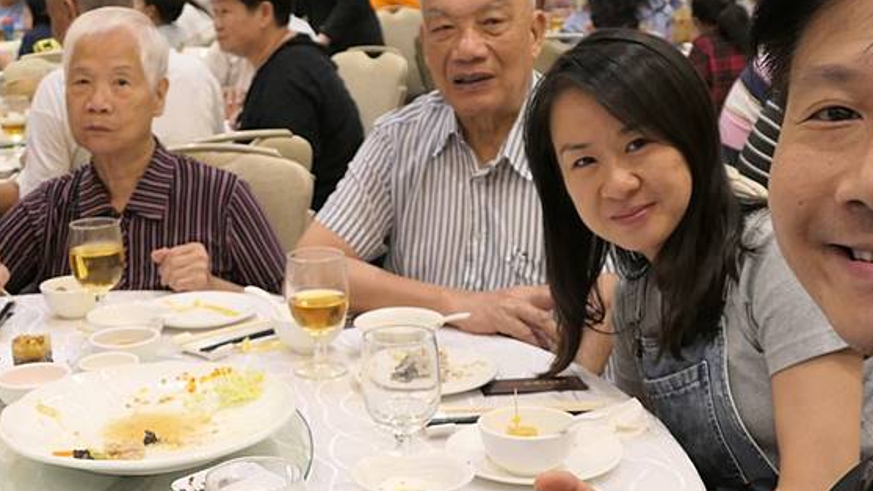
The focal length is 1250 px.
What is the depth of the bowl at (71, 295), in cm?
192.7
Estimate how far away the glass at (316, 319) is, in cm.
160.8
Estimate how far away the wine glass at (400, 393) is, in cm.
127.1
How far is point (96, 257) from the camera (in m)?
1.810
